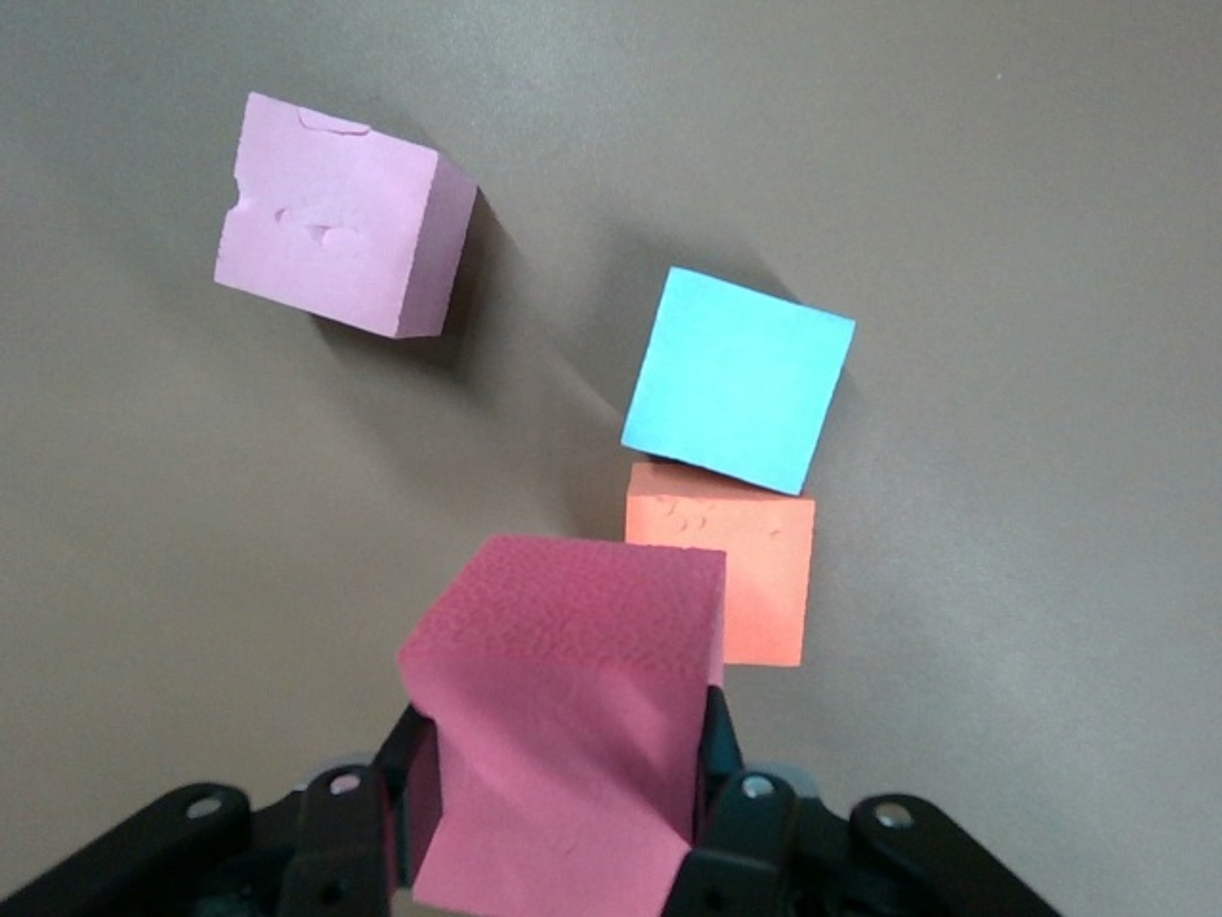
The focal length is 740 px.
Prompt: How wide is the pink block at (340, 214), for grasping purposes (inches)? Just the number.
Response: 3.0

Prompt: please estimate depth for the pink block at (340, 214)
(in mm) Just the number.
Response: 232

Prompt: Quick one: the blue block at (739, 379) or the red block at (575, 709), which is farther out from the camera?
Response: blue block

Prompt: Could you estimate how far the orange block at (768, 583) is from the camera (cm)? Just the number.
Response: 24.9

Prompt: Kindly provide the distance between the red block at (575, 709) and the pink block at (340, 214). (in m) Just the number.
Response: 0.178

